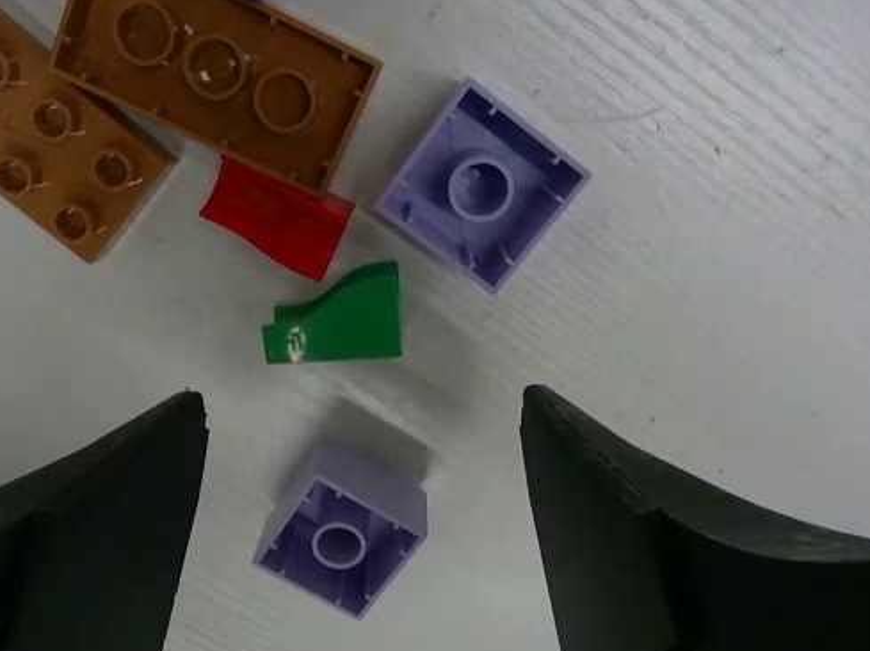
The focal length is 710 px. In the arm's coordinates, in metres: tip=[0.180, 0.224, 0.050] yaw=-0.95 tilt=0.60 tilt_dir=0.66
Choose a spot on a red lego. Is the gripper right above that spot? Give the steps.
Red lego: pixel (296, 226)
Going straight down, the gripper lands at: (371, 357)
Offset right in the picture ≈ -0.015 m
Offset up in the picture ≈ 0.035 m
Picture right, in the arm's axes = (cos(yaw), sin(yaw)) = (cos(-0.95), sin(-0.95)) = (0.582, -0.813)
Picture up, in the arm's axes = (-sin(yaw), cos(yaw)) = (0.813, 0.582)
Move = offset right · picture right + offset up · picture up = -0.015 · (0.582, -0.813) + 0.035 · (0.813, 0.582) = (0.020, 0.033) m
Target = tip + move = (0.180, 0.224) + (0.020, 0.033) = (0.200, 0.257) m
Distance to move = √(0.020² + 0.033²) = 0.039 m
Lined up (within 0.02 m)? 0.039 ≥ 0.02, so no
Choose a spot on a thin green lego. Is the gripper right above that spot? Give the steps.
Thin green lego: pixel (351, 324)
Going straight down, the gripper lands at: (371, 357)
Offset right in the picture ≈ -0.004 m
Offset up in the picture ≈ 0.014 m
Picture right, in the arm's axes = (cos(yaw), sin(yaw)) = (cos(-0.95), sin(-0.95)) = (0.582, -0.813)
Picture up, in the arm's axes = (-sin(yaw), cos(yaw)) = (0.813, 0.582)
Move = offset right · picture right + offset up · picture up = -0.004 · (0.582, -0.813) + 0.014 · (0.813, 0.582) = (0.009, 0.011) m
Target = tip + move = (0.180, 0.224) + (0.009, 0.011) = (0.189, 0.235) m
Distance to move = √(0.009² + 0.011²) = 0.014 m
Lined up (within 0.02 m)? 0.014 < 0.02, so yes
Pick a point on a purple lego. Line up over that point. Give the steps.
Purple lego: pixel (484, 184)
Going straight down, the gripper lands at: (371, 357)
Offset right in the picture ≈ 0.025 m
Offset up in the picture ≈ 0.045 m
Picture right, in the arm's axes = (cos(yaw), sin(yaw)) = (cos(-0.95), sin(-0.95)) = (0.582, -0.813)
Picture up, in the arm's axes = (-sin(yaw), cos(yaw)) = (0.813, 0.582)
Move = offset right · picture right + offset up · picture up = 0.025 · (0.582, -0.813) + 0.045 · (0.813, 0.582) = (0.051, 0.006) m
Target = tip + move = (0.180, 0.224) + (0.051, 0.006) = (0.231, 0.230) m
Distance to move = √(0.051² + 0.006²) = 0.051 m
Lined up already (within 0.02 m)? 0.051 ≥ 0.02, so no
